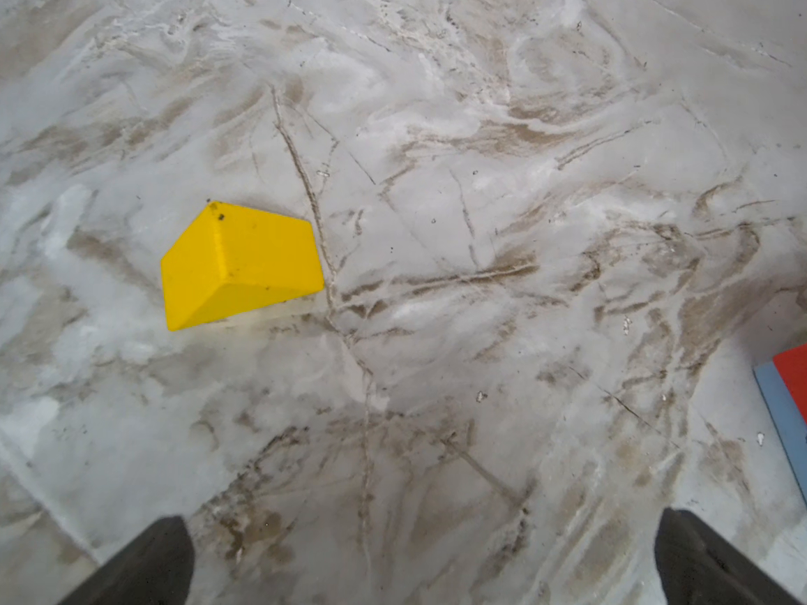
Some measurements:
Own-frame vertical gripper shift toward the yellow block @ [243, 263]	Up.
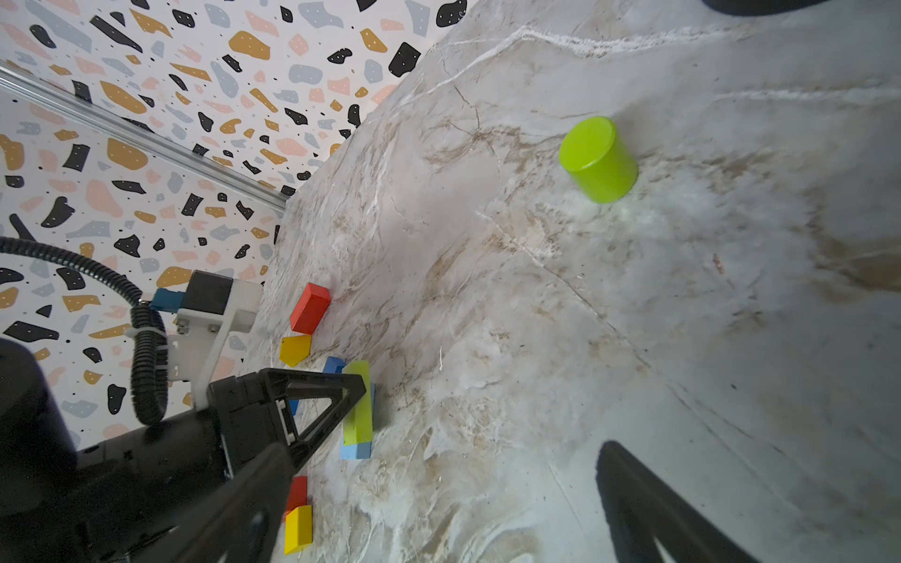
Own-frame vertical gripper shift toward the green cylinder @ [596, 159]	Up.
